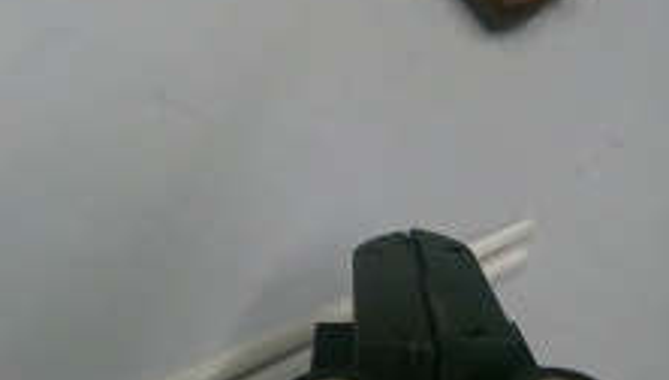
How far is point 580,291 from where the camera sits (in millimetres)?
136

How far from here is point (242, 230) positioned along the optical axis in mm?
130

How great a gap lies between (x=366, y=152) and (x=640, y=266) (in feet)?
0.21

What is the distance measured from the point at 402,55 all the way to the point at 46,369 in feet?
0.35

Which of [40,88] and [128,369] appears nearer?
[128,369]

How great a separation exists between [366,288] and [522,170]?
8.1 cm

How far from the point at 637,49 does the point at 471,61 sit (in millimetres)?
51

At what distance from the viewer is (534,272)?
136 mm

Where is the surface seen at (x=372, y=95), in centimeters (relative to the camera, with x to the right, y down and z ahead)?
(0.9, -2.2, 15.6)

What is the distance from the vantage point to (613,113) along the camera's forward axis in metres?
0.17

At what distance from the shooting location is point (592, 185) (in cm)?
15.2

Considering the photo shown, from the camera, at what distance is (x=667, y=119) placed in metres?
0.17

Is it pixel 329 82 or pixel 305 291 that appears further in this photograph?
pixel 329 82

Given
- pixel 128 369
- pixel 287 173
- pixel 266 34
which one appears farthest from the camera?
pixel 266 34

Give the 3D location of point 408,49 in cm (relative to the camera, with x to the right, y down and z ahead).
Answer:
(1.9, -3.5, 16.6)

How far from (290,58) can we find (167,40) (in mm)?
29

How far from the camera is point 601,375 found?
12.6cm

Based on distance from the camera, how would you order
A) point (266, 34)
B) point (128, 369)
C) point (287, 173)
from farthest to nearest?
point (266, 34) > point (287, 173) > point (128, 369)

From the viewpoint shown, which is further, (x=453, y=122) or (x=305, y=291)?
(x=453, y=122)

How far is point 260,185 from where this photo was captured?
137 millimetres

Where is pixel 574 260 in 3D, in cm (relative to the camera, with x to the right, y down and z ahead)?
(5.2, 1.5, 14.0)

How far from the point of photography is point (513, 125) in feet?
0.52

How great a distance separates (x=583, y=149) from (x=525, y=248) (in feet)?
0.11
